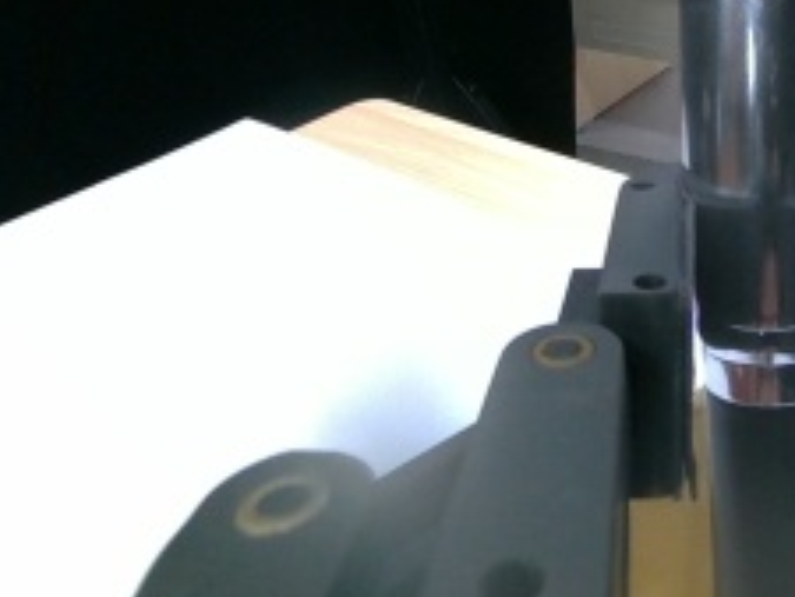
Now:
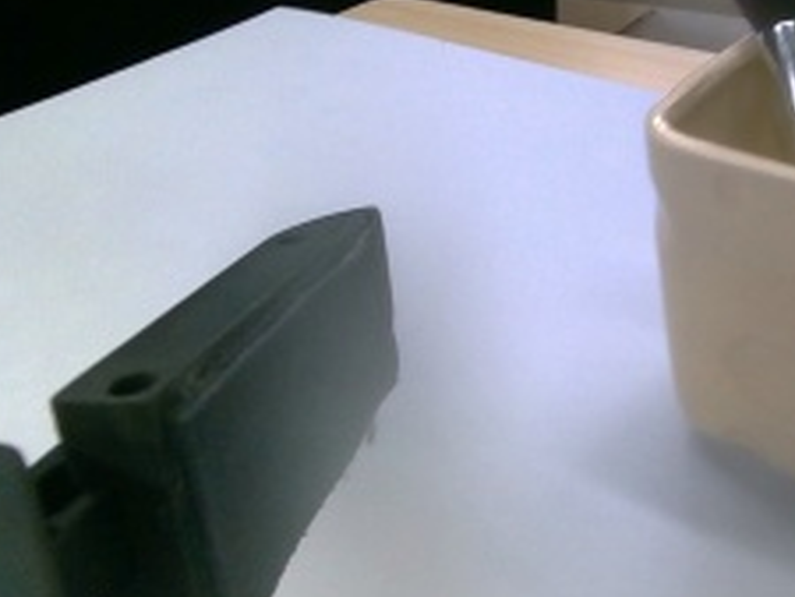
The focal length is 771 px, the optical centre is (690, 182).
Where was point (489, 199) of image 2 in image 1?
[402, 431]
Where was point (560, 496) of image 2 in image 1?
out of view
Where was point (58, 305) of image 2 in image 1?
out of view
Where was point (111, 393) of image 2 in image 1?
on the gripper
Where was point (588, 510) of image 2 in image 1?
out of view
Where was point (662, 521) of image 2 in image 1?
out of view
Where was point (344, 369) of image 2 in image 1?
on the gripper
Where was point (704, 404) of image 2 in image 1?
out of view
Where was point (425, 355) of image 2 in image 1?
out of view
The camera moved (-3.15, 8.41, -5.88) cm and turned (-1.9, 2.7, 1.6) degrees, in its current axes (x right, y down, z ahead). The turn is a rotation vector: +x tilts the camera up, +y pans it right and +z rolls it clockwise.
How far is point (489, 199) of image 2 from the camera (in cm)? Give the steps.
Match in image 1: (402, 431)
Lens distortion: small
Without the rotation = (402, 431) rotated by (1.9, -2.7, -1.6) degrees = (370, 416)
Disparity in y = 416 − 199 = 217 px
Pixels from centre = 416 − 182 = 234 px
Depth = (focal length × move down − pixels from centre × move ahead) ÷ disparity = (771 × 8.41 − 234 × (-5.88)) ÷ 217 = (6484.11 − (-1375.92)) ÷ 217 = 7860.03 ÷ 217 = 36.2 cm
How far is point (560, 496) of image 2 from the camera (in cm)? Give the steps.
Match in image 1: out of view, so can't triangulate
Estimated depth ≈ 22.5 cm
